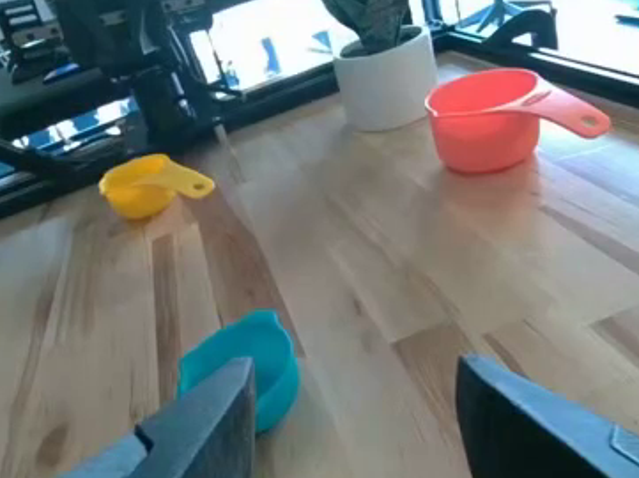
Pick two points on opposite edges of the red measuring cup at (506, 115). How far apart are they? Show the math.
True span: about 9.7 cm
Opposite edges: (435, 139), (569, 94)
Span in the image = sqrt((569 - 435)^2 + (139 - 94)^2) = 141 px
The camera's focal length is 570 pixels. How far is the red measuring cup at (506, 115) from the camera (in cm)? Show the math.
Depth = focal length * true span / span in the image = 570 * 9.7 / 141 = 39.2 cm
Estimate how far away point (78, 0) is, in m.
0.488
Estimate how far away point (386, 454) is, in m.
0.257
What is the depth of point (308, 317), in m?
0.356
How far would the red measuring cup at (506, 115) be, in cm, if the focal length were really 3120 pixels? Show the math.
Depth = focal length * true span / span in the image = 3120 * 9.7 / 141 = 214.6 cm
